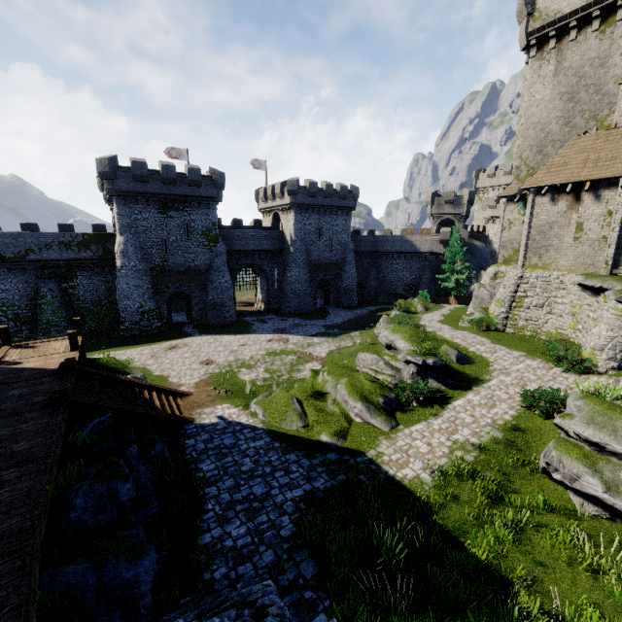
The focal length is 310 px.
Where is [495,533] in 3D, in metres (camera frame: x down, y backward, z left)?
(5.62, -7.87, -4.66)

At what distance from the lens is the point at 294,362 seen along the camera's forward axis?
24.2 meters

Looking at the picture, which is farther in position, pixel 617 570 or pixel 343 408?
pixel 343 408

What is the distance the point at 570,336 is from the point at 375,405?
50.7 feet

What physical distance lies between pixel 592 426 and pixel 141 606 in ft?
37.9

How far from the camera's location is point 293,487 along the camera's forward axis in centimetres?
955

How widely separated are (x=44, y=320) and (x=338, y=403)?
3137 centimetres

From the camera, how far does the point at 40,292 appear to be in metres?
29.9

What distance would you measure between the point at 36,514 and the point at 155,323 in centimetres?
2920

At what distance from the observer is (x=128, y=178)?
97.5ft

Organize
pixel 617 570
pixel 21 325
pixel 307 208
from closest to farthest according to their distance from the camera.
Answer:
1. pixel 617 570
2. pixel 21 325
3. pixel 307 208

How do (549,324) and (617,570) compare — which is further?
(549,324)

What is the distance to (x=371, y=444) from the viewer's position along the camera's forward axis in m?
11.4

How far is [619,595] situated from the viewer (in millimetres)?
6680

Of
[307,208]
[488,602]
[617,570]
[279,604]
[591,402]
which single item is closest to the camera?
[279,604]

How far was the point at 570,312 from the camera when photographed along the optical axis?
65.1 ft

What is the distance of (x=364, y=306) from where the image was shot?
46531mm

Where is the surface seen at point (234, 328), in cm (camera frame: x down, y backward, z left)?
(192, -3506, 860)

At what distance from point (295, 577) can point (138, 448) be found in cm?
545

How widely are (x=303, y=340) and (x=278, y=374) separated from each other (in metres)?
7.76

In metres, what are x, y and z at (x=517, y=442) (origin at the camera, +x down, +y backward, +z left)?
(4.75, -11.22, -7.45)

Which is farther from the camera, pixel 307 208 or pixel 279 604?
pixel 307 208

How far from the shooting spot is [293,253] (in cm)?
4172
